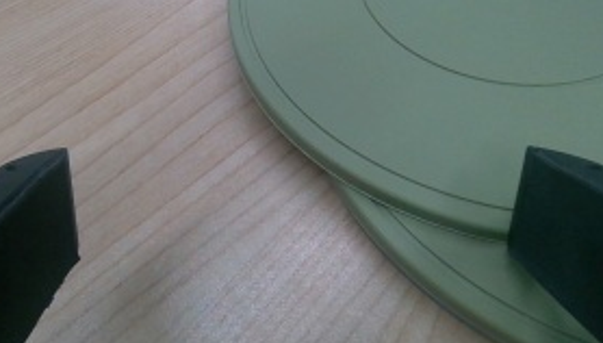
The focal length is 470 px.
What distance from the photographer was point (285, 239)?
119 millimetres

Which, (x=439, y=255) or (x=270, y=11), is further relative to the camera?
(x=270, y=11)

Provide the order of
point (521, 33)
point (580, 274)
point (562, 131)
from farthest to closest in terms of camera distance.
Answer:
1. point (521, 33)
2. point (562, 131)
3. point (580, 274)

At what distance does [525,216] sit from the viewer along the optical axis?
0.296 ft

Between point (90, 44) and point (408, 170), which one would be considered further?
point (90, 44)

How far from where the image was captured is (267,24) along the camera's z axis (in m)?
0.138

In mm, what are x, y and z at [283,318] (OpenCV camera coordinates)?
(-5, 33, 109)

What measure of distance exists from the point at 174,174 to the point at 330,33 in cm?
6.0

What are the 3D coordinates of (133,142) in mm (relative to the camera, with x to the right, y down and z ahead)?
(-49, -8, 132)

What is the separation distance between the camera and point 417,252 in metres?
0.110

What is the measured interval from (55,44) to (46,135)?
39 millimetres

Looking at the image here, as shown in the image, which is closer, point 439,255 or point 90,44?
point 439,255

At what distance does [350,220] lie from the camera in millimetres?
121

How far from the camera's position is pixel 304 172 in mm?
128

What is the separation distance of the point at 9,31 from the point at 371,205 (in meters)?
0.140

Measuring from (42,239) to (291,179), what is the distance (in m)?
0.067

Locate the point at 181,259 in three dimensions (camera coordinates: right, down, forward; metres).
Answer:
(-0.030, 0.022, 0.115)

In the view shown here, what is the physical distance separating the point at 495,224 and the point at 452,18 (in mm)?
66

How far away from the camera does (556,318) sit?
0.096m

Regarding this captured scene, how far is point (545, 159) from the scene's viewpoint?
0.278 feet

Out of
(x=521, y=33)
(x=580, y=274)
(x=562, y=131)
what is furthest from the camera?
(x=521, y=33)

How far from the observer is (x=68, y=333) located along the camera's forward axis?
4.17 inches

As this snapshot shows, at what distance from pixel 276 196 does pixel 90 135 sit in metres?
0.059
